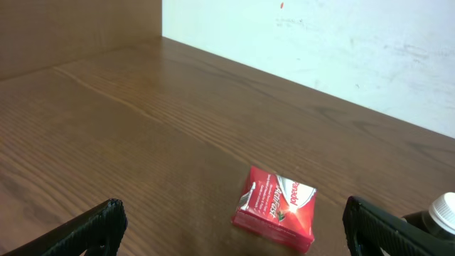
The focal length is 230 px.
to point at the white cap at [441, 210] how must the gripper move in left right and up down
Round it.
Right: 18 cm / down: 7 cm
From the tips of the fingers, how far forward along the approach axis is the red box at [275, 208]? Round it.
11 cm
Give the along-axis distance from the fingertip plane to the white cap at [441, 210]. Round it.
7 cm
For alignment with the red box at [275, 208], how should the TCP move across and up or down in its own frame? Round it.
Right: 5 cm / down: 12 cm
